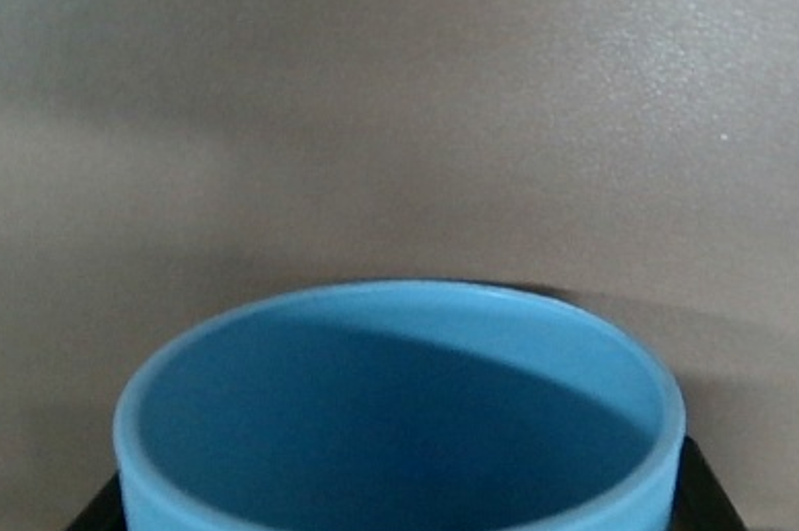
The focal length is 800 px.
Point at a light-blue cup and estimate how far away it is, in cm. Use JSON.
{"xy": [392, 468], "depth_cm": 15.2}
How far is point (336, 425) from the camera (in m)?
0.148
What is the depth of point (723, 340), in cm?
15.0
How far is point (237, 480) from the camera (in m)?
0.136
